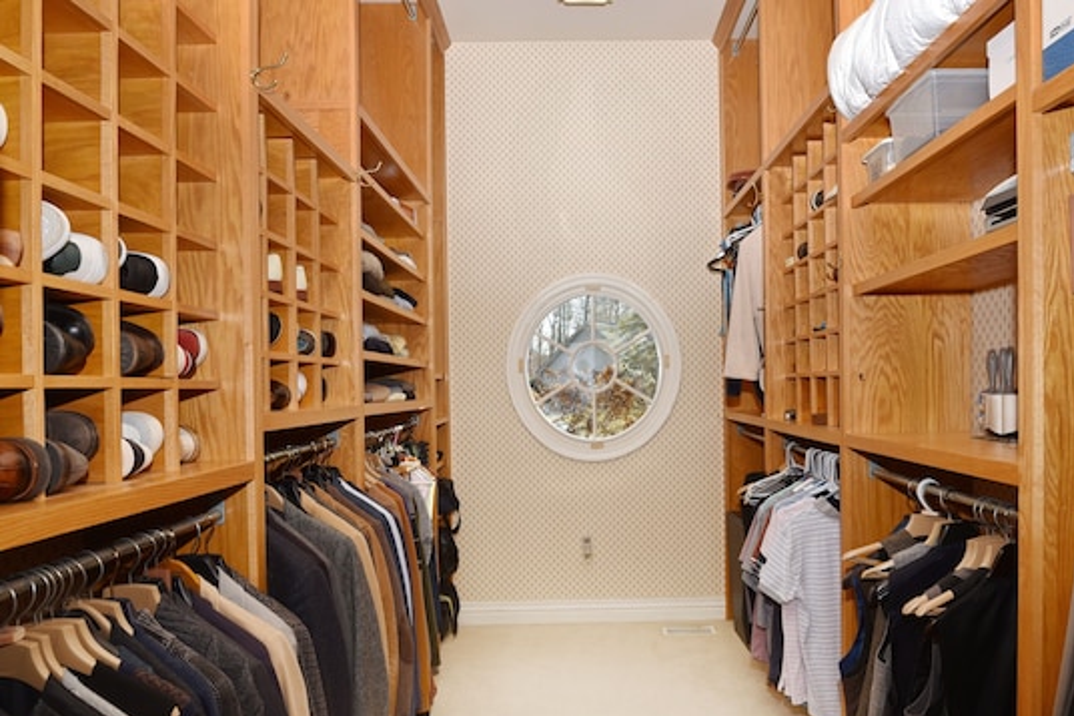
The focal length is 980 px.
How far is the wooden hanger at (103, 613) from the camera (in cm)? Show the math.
Edge pixels: (84, 598), (133, 635)
Real size: about 9.8 cm
Size in the image = sqrt((133 - 84)^2 + (635 - 598)^2) = 61 px
Distance = focal length * real size / size in the image = 980 * 9.8 / 61 = 157.4 cm
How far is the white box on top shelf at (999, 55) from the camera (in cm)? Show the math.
Edge pixels: (1014, 23), (989, 98)
Real size: about 15.6 cm
Size in the image = sqrt((1014 - 989)^2 + (98 - 23)^2) = 79 px
Distance = focal length * real size / size in the image = 980 * 15.6 / 79 = 193.5 cm
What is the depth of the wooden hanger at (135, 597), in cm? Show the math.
Edge pixels: (104, 589), (158, 605)
Real size: about 9.9 cm
Size in the image = sqrt((158 - 104)^2 + (605 - 589)^2) = 56 px
Distance = focal length * real size / size in the image = 980 * 9.9 / 56 = 173.2 cm
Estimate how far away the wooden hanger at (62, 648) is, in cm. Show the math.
Edge pixels: (40, 623), (90, 673)
Real size: about 10.4 cm
Size in the image = sqrt((90 - 40)^2 + (673 - 623)^2) = 71 px
Distance = focal length * real size / size in the image = 980 * 10.4 / 71 = 143.5 cm
